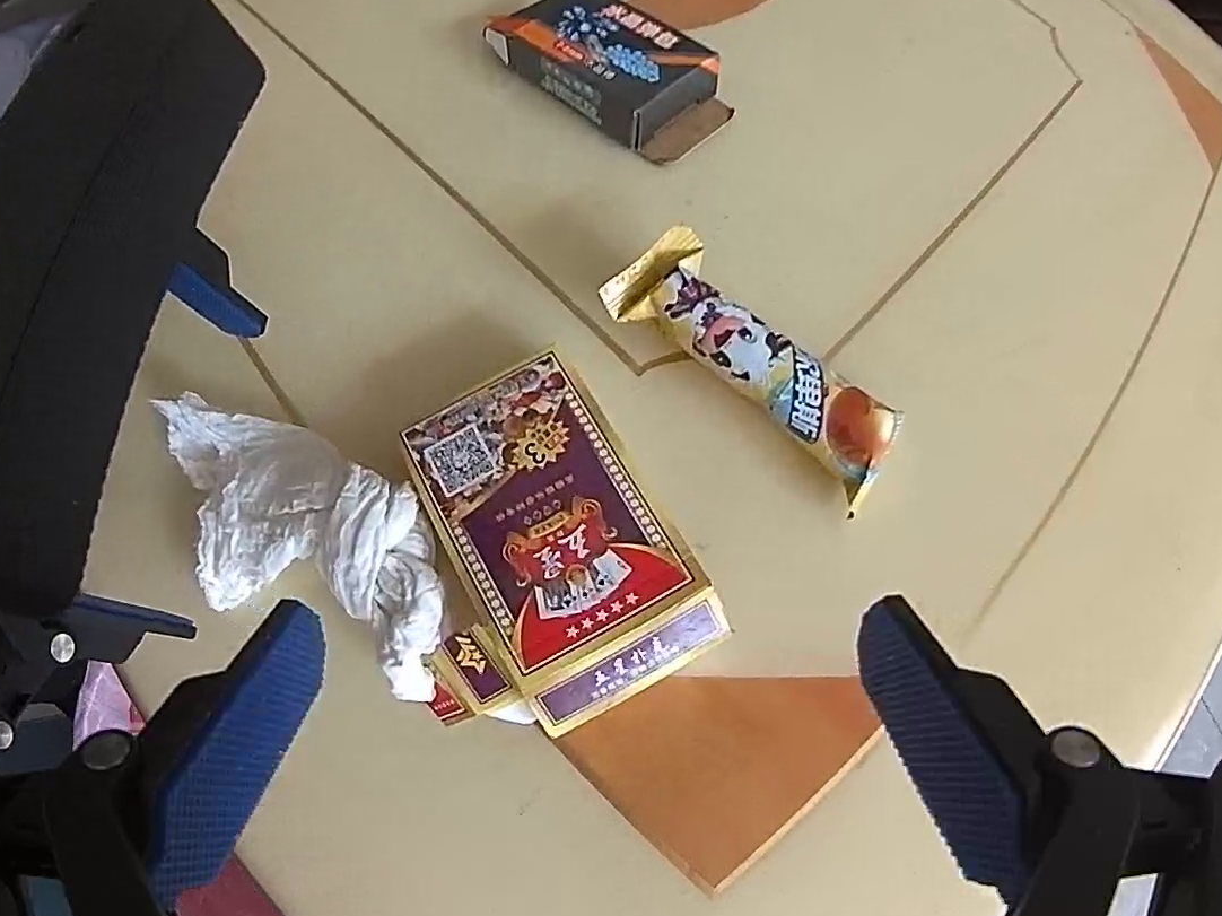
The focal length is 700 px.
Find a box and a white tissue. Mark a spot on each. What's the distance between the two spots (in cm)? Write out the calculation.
Box: pixel (594, 600), depth ≈ 18.3 cm
White tissue: pixel (287, 498), depth ≈ 19.7 cm
Gap in the image plane ≈ 9.6 cm
Depth gap = 19.7 - 18.3 = 1.4 cm
Straight-line distance = sqrt(gap in the image plane^2 + depth gap^2) = sqrt(9.6^2 + 1.4^2) = 9.7 cm
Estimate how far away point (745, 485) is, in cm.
21.8
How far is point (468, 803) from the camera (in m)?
0.185
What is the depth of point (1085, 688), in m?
0.186
